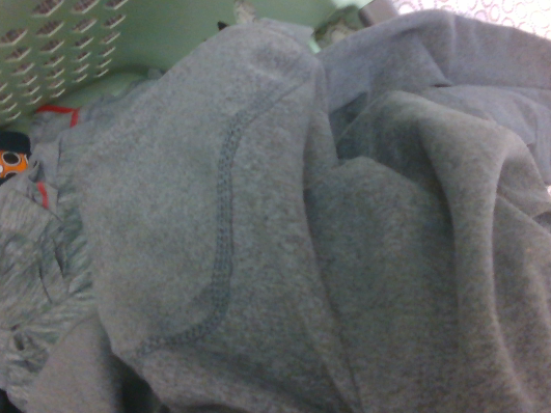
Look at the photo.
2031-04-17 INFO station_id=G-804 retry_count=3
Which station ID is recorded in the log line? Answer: The station ID recorded in the log line is G-804.
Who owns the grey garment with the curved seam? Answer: The photo cannot show that.
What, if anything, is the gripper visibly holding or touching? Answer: Nothing; no gripper is visible.
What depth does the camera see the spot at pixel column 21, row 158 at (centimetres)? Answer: 72.4 centimetres
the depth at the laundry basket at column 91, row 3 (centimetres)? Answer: 47.7 centimetres
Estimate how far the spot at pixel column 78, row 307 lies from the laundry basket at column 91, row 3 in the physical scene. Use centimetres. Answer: 33.3 centimetres
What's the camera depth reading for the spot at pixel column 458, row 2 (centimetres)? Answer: 55.7 centimetres
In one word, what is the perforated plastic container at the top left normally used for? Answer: Laundry
